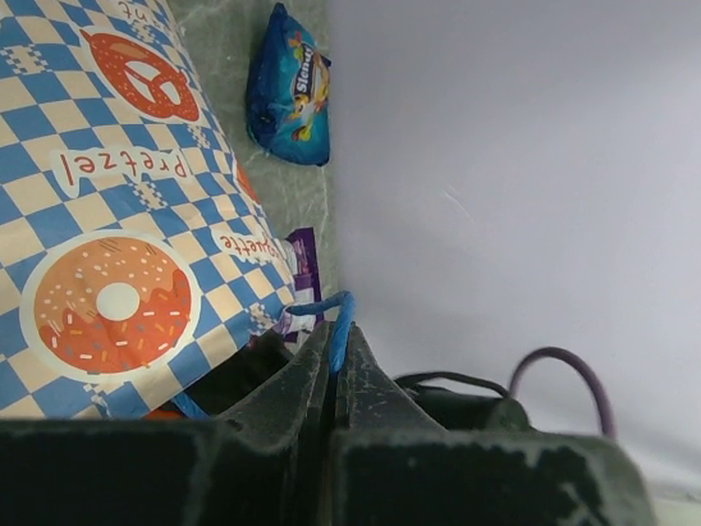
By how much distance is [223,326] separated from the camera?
0.543ft

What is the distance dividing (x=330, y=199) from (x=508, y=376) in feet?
1.49

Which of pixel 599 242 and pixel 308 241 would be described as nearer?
pixel 308 241

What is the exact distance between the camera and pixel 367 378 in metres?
0.10

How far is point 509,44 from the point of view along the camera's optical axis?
2.488 feet

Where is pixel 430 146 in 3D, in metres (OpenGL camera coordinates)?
(0.135, 0.196, -0.845)

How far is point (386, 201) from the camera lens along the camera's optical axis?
904mm

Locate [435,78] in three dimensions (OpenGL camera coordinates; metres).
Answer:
(0.139, 0.300, -0.816)

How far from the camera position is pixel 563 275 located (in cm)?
81.5

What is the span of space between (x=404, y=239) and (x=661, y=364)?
47.2 cm

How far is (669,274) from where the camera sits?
29.60 inches

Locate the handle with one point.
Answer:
(342, 323)

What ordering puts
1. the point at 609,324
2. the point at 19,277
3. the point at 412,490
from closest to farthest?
the point at 412,490 < the point at 19,277 < the point at 609,324

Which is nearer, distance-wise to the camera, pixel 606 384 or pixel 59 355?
pixel 59 355

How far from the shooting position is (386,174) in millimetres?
891

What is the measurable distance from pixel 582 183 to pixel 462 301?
0.28 meters

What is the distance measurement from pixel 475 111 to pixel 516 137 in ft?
0.25

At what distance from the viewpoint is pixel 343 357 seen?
0.11 metres
